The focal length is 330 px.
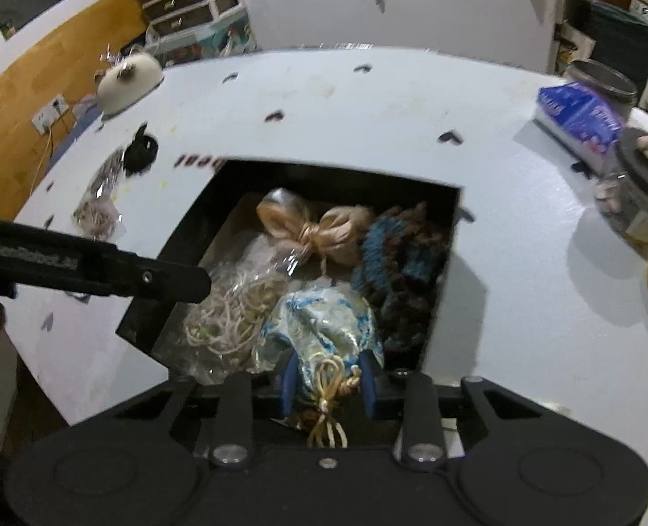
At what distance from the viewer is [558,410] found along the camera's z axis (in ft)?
0.557

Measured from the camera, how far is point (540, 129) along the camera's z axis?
318 millimetres

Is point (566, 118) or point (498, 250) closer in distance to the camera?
point (498, 250)

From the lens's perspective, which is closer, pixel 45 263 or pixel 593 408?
pixel 45 263

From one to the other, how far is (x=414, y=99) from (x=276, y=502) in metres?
0.443

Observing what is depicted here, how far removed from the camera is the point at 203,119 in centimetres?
46.8

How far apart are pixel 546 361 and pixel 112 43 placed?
173.3 centimetres

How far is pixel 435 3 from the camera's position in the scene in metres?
0.784

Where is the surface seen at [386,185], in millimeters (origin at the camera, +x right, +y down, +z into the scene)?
(43, -54, 225)

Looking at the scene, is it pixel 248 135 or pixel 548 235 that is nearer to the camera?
pixel 548 235

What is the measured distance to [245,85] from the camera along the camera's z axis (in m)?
0.504

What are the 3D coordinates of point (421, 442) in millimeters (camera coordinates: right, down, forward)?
(21, 39, 62)

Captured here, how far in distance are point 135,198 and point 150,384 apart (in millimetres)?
266

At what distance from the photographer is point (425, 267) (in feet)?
0.568

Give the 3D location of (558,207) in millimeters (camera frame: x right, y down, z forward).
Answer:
(224, -55, 258)

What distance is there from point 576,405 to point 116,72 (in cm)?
92.1

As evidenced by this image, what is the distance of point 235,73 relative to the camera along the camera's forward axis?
549 millimetres

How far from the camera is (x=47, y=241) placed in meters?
0.072

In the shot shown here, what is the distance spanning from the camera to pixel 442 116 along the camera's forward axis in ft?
1.166

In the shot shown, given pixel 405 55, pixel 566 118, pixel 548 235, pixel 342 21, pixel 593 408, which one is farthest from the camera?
pixel 342 21

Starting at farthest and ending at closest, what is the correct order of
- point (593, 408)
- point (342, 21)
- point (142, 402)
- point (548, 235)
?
point (342, 21)
point (548, 235)
point (593, 408)
point (142, 402)

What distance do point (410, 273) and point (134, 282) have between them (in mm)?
132

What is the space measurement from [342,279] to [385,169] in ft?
0.454
